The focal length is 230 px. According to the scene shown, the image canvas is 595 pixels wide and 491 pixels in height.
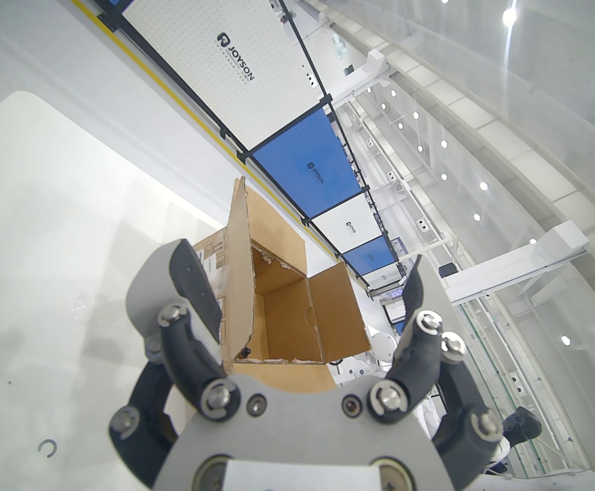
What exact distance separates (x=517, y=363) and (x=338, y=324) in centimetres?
758.4

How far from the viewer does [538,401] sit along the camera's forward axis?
4399 millimetres

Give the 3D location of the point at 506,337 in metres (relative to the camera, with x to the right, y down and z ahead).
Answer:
(5.459, 2.425, 5.438)

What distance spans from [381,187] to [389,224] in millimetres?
1126

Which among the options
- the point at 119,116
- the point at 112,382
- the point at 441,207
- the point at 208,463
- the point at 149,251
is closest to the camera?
the point at 208,463

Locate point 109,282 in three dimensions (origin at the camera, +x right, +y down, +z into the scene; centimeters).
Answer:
(-29.9, 5.9, 35.2)

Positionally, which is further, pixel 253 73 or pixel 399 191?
pixel 399 191

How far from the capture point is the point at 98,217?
0.38 meters

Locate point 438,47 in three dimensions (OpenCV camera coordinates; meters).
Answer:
(3.098, -4.404, 4.591)

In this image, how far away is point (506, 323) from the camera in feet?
18.30

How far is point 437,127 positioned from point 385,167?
5.317ft

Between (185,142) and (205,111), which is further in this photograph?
(205,111)

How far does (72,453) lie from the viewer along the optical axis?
0.753 ft

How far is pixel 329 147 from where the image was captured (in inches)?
109.24

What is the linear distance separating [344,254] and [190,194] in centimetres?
362.2

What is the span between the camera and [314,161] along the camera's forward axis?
2.91 metres

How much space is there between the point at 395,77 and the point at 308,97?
5642 millimetres

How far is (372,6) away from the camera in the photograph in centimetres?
559.2

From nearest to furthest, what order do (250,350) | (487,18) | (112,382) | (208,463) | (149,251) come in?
(208,463)
(112,382)
(149,251)
(250,350)
(487,18)

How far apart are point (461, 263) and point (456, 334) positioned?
7.27 m

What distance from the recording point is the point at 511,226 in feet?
15.00

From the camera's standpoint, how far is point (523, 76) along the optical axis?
10.802 ft

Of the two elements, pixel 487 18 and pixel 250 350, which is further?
pixel 487 18
